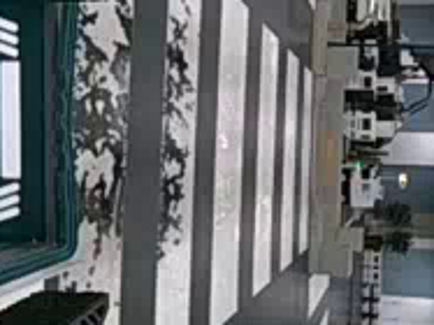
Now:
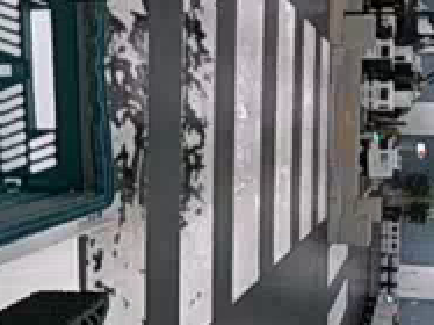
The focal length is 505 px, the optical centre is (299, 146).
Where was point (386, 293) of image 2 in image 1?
[367, 324]
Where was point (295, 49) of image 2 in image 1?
[278, 79]
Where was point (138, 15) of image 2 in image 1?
[120, 45]
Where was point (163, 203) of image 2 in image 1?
[140, 233]
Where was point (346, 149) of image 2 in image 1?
[328, 179]
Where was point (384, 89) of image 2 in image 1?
[366, 119]
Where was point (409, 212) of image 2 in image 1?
[391, 242]
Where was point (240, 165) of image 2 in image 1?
[220, 195]
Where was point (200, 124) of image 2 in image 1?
[181, 153]
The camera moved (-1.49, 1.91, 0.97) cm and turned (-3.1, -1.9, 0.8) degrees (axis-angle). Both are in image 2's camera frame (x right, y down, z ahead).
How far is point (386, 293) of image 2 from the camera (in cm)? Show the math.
In image 1: (367, 324)
Lens distortion: small
With the camera's turn undone = (367, 324) rotated by (3.1, 1.9, -0.8) degrees = (385, 294)
Disparity in x = 385 − 386 = -1 px, too small to triangulate
Depth ≈ 1345.1 cm
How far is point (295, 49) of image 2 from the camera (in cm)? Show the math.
In image 1: (278, 79)
Lens distortion: small
With the camera's turn undone = (278, 79) rotated by (3.1, 1.9, -0.8) degrees = (294, 51)
Disparity in y = 51 − 49 = 2 px, too small to triangulate
Depth ≈ 463.9 cm
